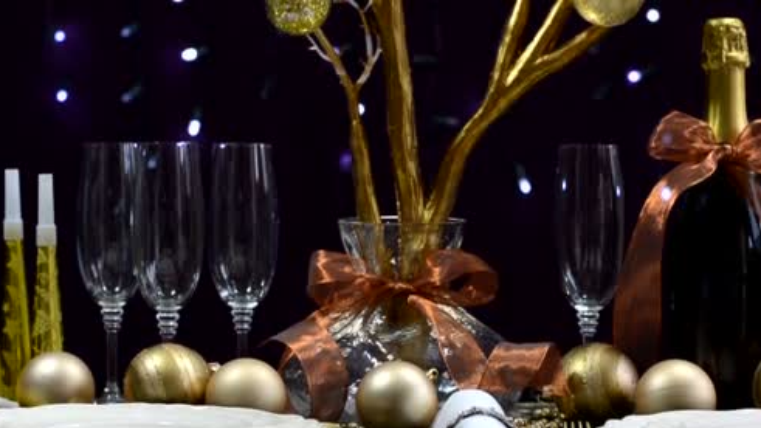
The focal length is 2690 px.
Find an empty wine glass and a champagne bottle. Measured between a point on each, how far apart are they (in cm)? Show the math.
Empty wine glass: pixel (107, 242), depth ≈ 211.9 cm
Champagne bottle: pixel (721, 245), depth ≈ 214.5 cm
Difference across the image ≈ 48.6 cm
Depth difference = 214.5 - 211.9 = 2.6 cm
Total distance = √(difference across the image² + depth difference²) = √(48.6² + 2.6²) = 48.7 cm
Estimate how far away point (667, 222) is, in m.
2.179
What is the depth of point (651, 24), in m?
2.601
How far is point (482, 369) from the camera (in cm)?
211.4
